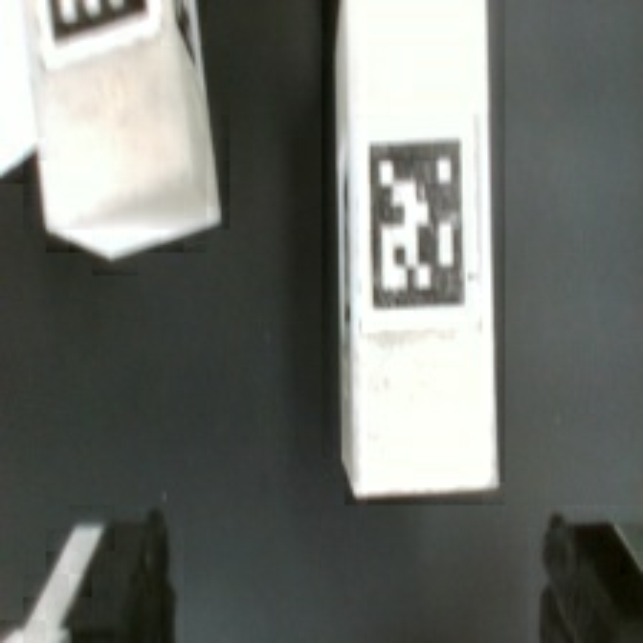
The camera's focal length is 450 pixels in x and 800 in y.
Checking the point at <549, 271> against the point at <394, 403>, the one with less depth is the point at <394, 403>.
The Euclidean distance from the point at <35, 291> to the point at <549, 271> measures 13.9 cm.
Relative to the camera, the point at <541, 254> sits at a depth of 12.6 cm.
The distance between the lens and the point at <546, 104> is 12.7 cm.
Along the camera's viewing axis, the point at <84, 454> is 11.9 cm out.
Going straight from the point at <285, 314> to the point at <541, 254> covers 7.1 cm.
